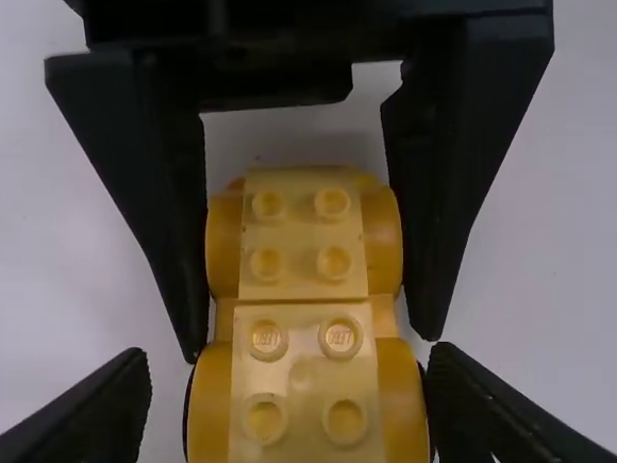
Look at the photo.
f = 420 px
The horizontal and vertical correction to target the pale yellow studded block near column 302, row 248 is 0.4 cm right and 1.9 cm up.
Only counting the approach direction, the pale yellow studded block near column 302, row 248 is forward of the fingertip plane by 2.1 cm.
